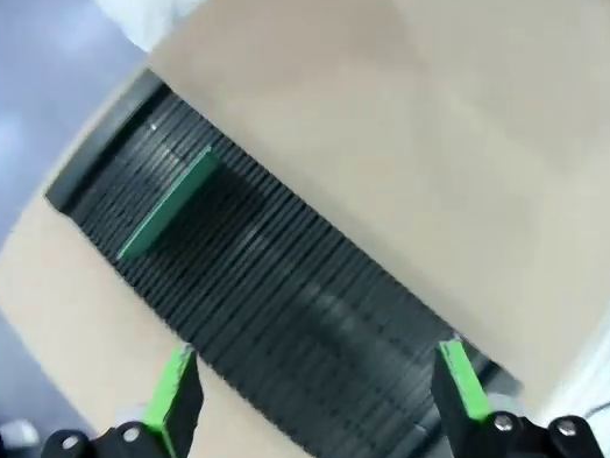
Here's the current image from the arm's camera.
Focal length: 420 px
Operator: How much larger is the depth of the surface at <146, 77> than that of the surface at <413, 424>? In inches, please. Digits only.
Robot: 2.3
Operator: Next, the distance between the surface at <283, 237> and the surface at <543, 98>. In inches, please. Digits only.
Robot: 13.1
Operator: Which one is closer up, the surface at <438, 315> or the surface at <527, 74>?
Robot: surface at <438, 315>
